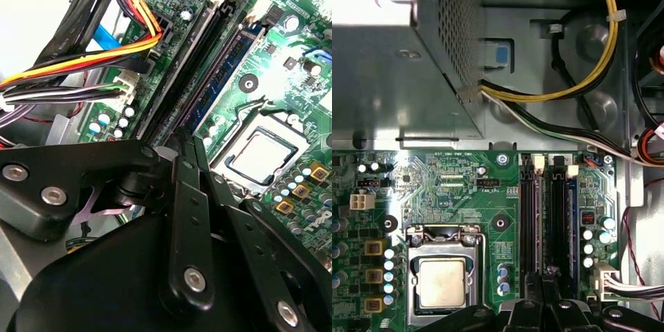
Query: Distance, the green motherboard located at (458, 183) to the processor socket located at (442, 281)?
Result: 6.6 centimeters
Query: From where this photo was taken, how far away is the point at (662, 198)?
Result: 20.9 centimeters
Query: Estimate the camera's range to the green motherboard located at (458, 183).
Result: 20.1 centimeters
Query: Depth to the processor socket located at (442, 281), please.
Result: 19.1 centimeters
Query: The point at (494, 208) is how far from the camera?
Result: 19.9 centimeters
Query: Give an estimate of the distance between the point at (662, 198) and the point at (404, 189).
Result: 18.8 centimeters
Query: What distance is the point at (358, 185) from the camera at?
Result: 20.2 centimeters
